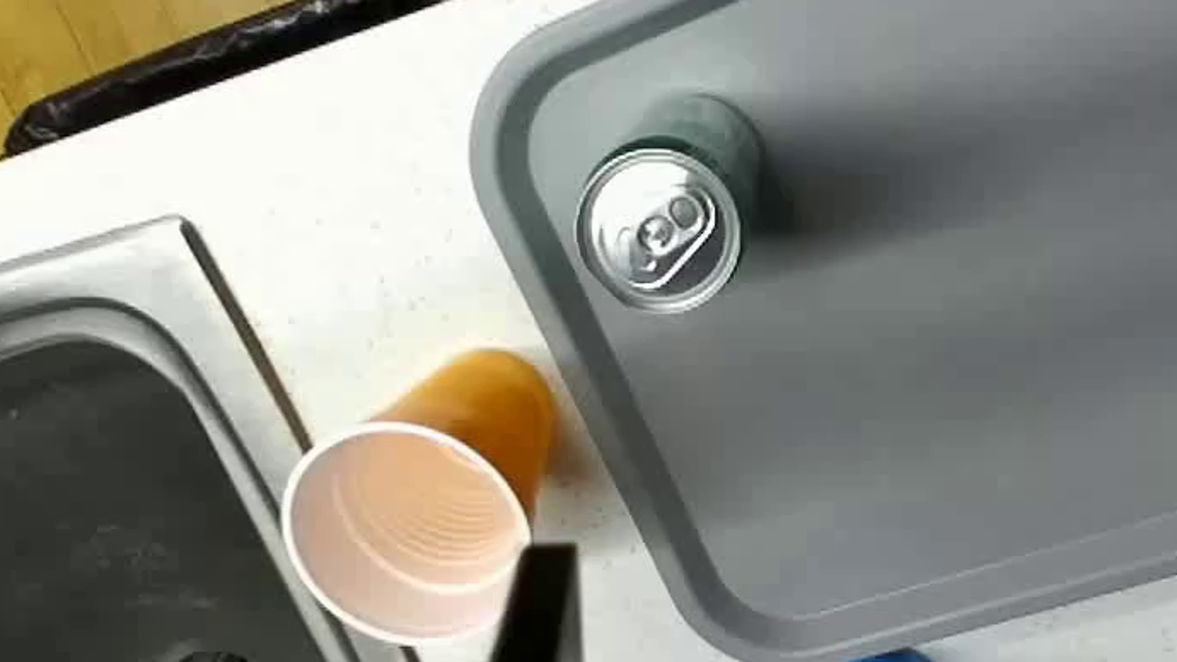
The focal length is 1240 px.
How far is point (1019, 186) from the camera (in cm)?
48.2
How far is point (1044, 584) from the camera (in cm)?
54.3
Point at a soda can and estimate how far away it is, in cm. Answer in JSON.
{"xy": [666, 202], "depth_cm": 39.5}
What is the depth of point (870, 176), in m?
0.49
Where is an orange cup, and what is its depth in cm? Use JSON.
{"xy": [408, 492], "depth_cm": 52.2}
